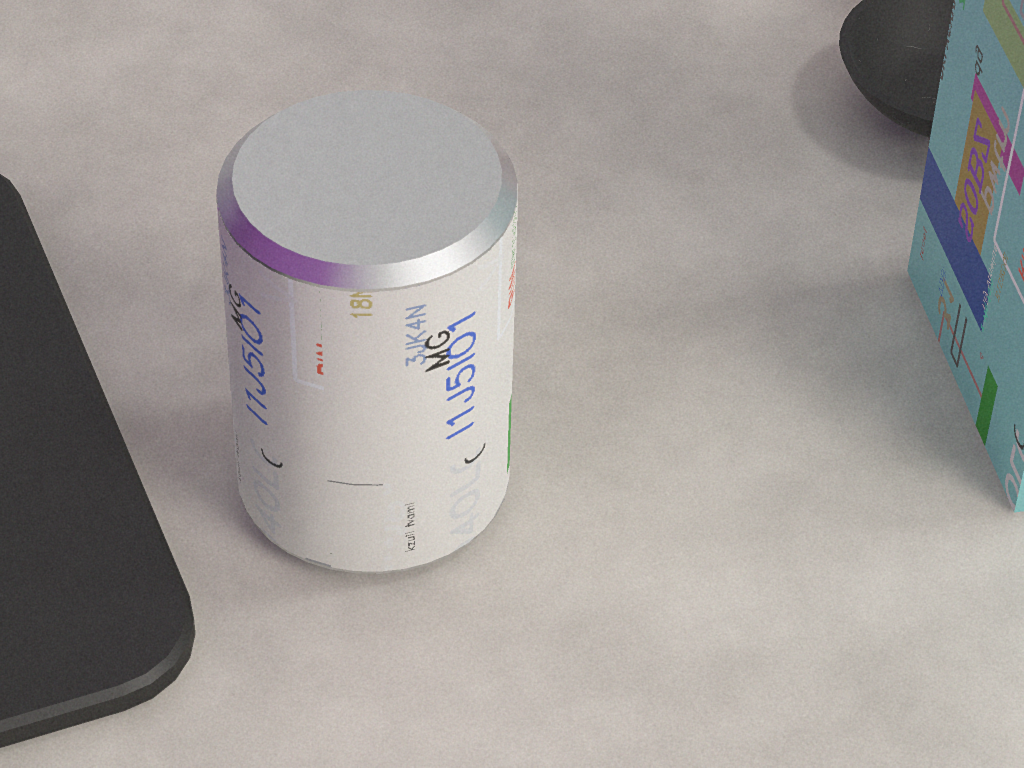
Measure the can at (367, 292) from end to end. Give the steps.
True span: about 12.6 cm
Opposite edges: (367, 90), (367, 573)
Apparent span = 573 - 90 = 483 px
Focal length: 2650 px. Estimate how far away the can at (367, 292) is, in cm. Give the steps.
Distance from the camera = focal length * true span / apparent span = 2650 * 12.6 / 483 = 69.1 cm
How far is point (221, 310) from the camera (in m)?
0.773
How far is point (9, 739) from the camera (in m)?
0.656
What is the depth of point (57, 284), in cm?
76.7
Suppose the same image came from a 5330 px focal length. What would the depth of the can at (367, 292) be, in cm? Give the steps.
Distance from the camera = focal length * true span / apparent span = 5330 * 12.6 / 483 = 139.0 cm
